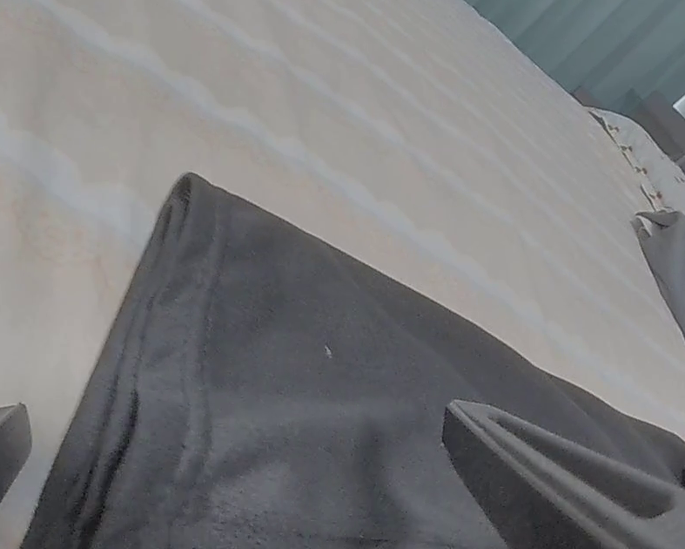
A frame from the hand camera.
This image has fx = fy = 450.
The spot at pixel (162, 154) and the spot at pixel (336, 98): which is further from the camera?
the spot at pixel (336, 98)
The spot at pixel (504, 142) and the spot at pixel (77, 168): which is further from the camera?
the spot at pixel (504, 142)
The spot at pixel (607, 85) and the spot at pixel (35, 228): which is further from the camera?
the spot at pixel (607, 85)
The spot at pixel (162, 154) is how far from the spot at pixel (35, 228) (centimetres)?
6 centimeters
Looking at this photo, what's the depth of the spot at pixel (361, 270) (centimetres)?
17 centimeters
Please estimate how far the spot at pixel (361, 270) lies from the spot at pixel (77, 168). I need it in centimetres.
10 centimeters
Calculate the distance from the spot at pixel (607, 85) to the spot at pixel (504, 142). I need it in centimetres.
159 centimeters
